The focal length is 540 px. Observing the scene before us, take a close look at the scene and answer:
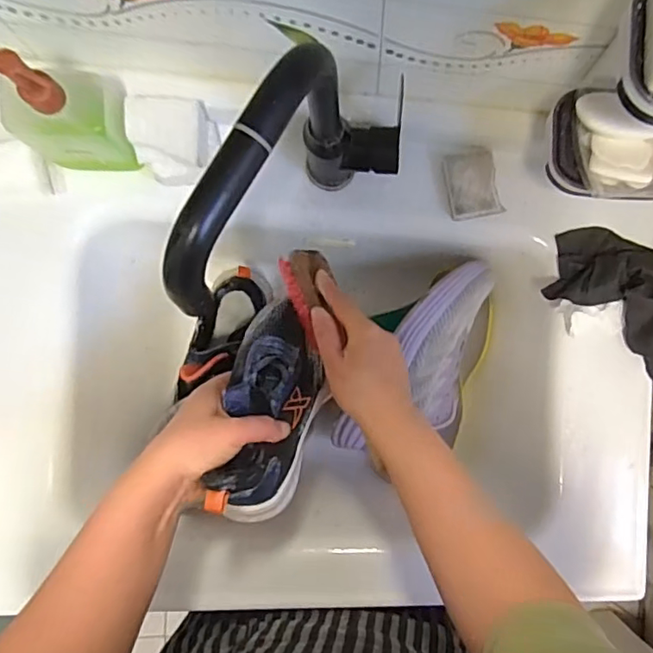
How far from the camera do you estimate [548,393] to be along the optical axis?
561 mm

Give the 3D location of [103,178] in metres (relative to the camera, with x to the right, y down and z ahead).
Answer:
(-0.201, -0.136, 0.580)

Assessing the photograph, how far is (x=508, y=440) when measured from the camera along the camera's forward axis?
0.614 metres

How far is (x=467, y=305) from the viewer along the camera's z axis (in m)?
0.572

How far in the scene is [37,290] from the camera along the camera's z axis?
592 millimetres

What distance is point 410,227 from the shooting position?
1.962 feet

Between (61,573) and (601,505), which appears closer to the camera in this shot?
(61,573)

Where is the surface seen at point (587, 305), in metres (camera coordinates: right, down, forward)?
(0.269, -0.022, 0.516)

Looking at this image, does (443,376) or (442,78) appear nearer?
(442,78)

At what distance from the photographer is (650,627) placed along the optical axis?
1.177 meters

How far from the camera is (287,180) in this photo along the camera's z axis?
572 millimetres

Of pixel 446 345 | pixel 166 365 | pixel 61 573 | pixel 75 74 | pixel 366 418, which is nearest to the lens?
pixel 61 573

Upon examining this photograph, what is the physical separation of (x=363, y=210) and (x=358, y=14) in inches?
7.27

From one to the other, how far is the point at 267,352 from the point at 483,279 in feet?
0.799

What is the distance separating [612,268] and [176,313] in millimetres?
484

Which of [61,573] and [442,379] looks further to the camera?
[442,379]

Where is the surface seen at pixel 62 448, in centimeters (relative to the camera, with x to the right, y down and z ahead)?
(-24.7, 12.3, 57.5)

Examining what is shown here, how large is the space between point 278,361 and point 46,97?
0.263 metres

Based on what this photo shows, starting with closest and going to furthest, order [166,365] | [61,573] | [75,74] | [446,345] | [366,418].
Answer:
[61,573], [366,418], [75,74], [446,345], [166,365]

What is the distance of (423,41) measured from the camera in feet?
1.497

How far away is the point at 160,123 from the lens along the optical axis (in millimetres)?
537

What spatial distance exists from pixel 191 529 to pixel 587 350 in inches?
17.83

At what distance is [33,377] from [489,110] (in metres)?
0.514
